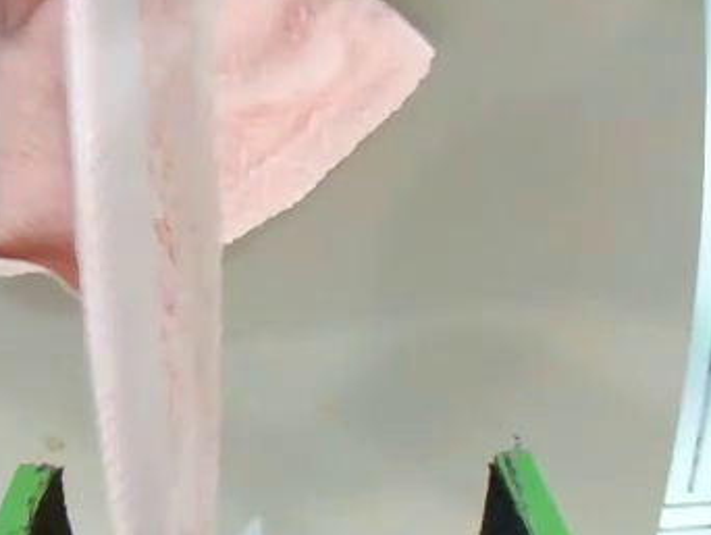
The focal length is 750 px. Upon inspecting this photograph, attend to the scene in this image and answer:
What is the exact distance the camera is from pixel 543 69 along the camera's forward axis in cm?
48.0

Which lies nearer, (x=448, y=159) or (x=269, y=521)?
(x=448, y=159)

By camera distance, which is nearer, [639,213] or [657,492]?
[639,213]

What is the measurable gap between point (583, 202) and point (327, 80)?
19.1 centimetres

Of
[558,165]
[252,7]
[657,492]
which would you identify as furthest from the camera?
[657,492]

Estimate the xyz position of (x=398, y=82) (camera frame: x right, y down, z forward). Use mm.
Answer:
(29, -119, 478)

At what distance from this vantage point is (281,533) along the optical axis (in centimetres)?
58.1

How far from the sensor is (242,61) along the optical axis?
453 millimetres

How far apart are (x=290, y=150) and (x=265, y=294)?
106mm

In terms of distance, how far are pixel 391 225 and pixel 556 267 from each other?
0.388ft

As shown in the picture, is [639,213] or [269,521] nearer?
[639,213]

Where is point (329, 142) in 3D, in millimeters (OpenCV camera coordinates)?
(-16, -82, 491)

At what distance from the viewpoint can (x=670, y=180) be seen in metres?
0.493

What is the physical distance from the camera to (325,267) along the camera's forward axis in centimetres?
52.3

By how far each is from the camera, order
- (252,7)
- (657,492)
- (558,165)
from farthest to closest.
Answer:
(657,492) > (558,165) > (252,7)

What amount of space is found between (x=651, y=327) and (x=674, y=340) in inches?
0.87

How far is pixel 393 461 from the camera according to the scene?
0.558 meters

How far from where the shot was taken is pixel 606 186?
49.7cm

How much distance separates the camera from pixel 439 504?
0.566 m

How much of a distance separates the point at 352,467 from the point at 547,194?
0.248m

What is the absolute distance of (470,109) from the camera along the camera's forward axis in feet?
1.606

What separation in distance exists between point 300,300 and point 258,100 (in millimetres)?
145

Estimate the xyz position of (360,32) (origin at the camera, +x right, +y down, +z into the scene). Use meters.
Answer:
(0.005, -0.149, 0.465)
